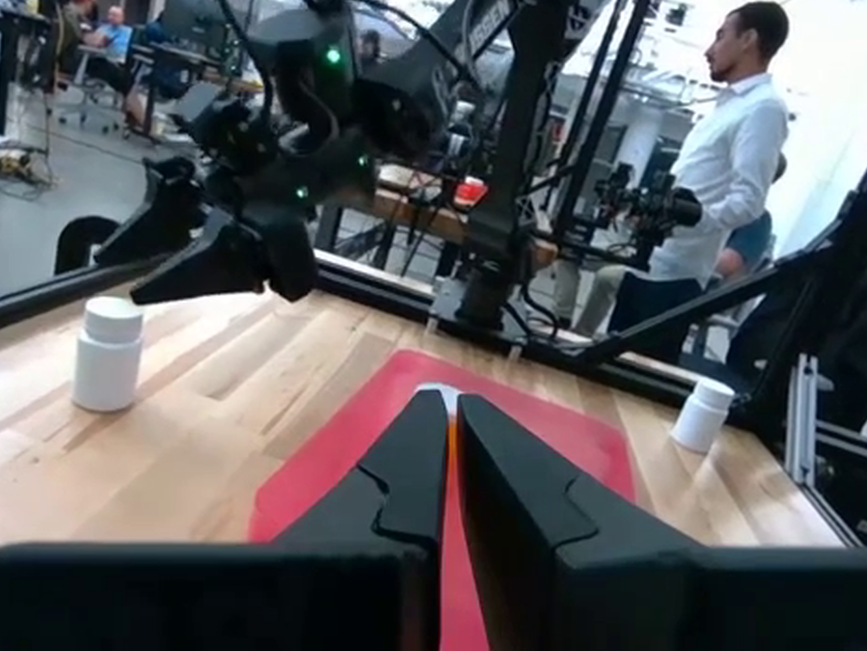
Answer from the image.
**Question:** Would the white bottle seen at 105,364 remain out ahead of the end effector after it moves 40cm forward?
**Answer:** Nope.

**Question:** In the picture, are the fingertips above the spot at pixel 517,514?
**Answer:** Yep.

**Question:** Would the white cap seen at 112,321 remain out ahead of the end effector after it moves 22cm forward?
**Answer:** Yep.

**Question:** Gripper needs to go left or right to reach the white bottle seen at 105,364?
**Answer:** Left.

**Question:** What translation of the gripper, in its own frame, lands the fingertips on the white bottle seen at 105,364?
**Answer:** 208mm to the left; 108mm down; 268mm forward.

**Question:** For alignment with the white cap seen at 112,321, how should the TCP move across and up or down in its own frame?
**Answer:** 199mm to the left; 78mm down.

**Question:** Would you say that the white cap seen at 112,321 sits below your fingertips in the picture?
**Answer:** Nope.

